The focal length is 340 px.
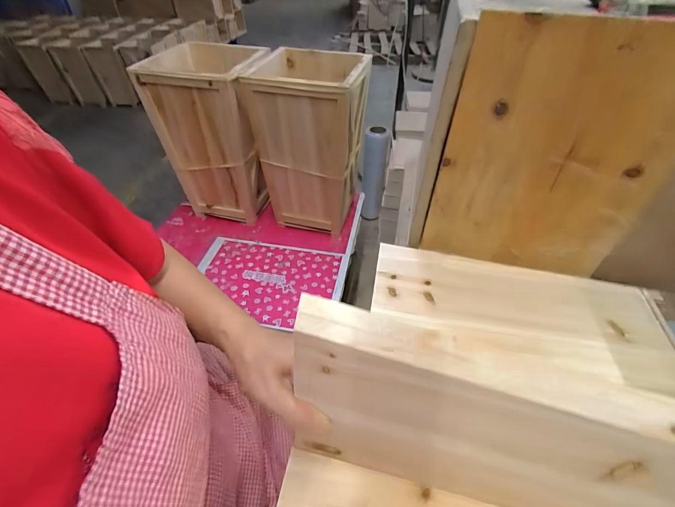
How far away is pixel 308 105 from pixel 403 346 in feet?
2.232

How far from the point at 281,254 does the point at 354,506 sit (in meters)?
0.719

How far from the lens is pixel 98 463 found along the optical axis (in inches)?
7.21

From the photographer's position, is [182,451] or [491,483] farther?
[491,483]

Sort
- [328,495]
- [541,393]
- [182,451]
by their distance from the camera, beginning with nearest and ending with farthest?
1. [541,393]
2. [182,451]
3. [328,495]

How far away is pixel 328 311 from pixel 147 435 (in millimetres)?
137

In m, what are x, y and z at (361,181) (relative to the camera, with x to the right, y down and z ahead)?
(0.112, -0.338, 1.604)

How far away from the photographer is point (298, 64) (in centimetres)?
92.6

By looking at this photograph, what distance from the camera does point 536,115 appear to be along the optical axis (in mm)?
435

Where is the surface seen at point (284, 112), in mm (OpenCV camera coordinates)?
(-123, -330, 796)

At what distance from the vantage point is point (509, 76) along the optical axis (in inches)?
16.19

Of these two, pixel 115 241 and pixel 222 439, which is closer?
pixel 115 241

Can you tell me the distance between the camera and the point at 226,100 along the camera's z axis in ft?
2.565

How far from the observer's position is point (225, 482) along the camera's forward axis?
380 mm

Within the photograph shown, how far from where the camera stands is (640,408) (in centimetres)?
20.9

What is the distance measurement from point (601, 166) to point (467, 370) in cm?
40.1

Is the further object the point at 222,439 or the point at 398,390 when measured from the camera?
the point at 222,439

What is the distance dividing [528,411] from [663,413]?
2.96 inches

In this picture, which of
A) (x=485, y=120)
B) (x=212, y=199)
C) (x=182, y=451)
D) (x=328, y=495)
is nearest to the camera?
(x=182, y=451)

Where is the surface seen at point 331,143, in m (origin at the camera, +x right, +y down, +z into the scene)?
(-0.014, -0.266, 0.828)

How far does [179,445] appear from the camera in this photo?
238mm

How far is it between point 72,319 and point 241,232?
0.869 meters

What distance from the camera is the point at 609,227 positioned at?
49.9cm
